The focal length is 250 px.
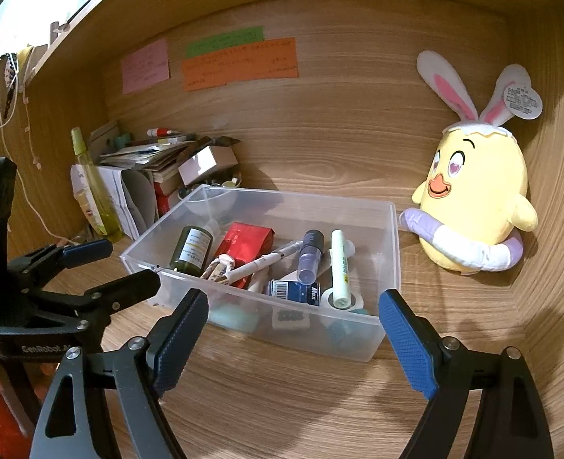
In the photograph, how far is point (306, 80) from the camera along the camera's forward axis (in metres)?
0.306

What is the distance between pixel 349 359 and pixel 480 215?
0.605ft

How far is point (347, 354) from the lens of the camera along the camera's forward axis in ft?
0.599

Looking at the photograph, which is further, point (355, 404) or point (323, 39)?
point (323, 39)

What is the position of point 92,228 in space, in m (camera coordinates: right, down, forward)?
(-0.401, -0.002, 0.406)

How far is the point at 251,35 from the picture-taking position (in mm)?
282

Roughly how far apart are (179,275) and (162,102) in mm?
376

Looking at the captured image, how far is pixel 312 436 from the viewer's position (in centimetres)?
13.6

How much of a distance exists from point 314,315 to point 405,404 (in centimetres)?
11.5

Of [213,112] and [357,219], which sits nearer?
[357,219]

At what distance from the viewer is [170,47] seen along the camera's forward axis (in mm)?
320

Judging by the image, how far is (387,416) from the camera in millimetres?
138

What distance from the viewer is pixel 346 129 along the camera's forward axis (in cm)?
33.0

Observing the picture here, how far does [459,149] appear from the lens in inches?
7.75

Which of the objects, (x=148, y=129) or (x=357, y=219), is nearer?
(x=357, y=219)

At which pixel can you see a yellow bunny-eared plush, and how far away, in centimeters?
(474, 202), 18.2 centimeters

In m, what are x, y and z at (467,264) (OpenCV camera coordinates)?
(0.171, 0.032, 0.178)

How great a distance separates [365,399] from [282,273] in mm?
171

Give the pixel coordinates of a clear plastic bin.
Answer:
(296, 194)
